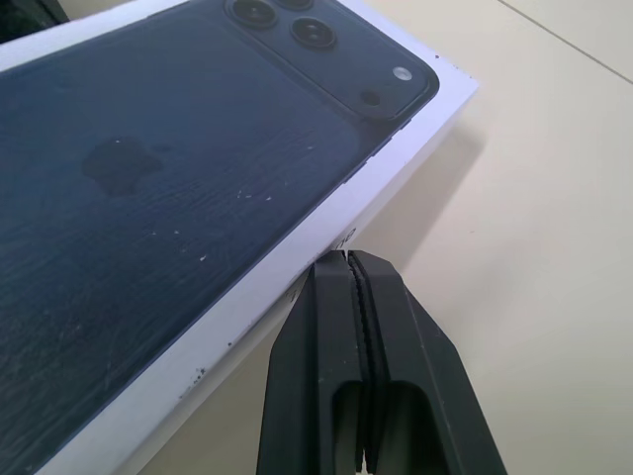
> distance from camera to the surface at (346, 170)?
100 mm
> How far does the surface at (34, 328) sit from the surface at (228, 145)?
56 mm
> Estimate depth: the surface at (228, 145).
97 mm
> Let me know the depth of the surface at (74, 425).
65 mm
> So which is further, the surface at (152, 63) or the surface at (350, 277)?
The surface at (152, 63)
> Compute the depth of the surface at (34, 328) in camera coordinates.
71 mm
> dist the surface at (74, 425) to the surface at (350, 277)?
56 mm
